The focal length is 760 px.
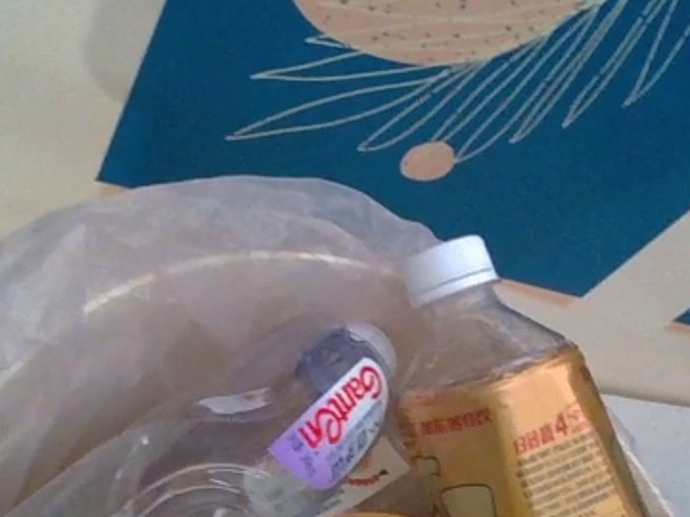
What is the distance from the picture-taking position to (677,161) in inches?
21.04

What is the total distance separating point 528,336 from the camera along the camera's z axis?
0.792 feet

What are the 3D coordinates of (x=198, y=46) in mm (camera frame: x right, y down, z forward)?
(-76, -110, 405)

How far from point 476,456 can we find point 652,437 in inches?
26.14

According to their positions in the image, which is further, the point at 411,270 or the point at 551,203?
the point at 551,203

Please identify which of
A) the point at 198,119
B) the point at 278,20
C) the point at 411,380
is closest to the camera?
the point at 411,380

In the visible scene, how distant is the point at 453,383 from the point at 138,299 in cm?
9.9

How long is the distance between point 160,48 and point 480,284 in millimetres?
237

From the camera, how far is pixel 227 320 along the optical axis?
0.25 m

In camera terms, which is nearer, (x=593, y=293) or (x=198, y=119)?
(x=198, y=119)

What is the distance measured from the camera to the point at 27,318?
189mm

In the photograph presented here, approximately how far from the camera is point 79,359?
204 mm

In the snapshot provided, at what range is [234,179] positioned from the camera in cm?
24.3

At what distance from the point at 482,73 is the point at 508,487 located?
29.0 cm

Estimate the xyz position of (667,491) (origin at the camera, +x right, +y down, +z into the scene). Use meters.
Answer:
(0.339, 0.244, 0.761)

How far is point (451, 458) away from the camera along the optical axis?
22.8 cm

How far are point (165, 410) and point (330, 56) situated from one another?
0.869ft

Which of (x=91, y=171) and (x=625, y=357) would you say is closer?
(x=91, y=171)

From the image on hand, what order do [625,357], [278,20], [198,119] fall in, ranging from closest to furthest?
1. [278,20]
2. [198,119]
3. [625,357]

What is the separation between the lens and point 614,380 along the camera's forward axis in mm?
801

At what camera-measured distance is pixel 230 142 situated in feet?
1.51

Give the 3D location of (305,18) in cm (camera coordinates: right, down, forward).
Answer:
(-2.0, -12.3, 40.1)
